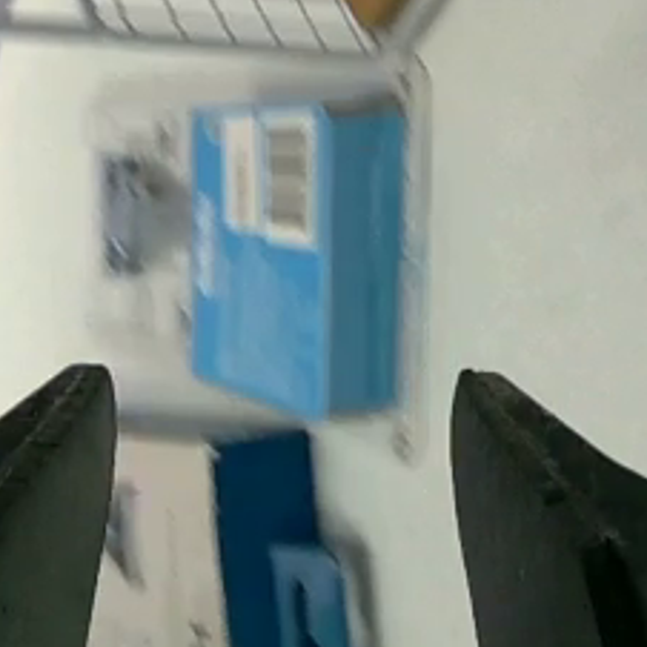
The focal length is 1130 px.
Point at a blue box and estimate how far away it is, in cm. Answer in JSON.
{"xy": [299, 181], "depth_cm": 28.5}
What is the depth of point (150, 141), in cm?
38.9
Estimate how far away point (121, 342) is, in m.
0.427
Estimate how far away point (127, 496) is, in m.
0.348
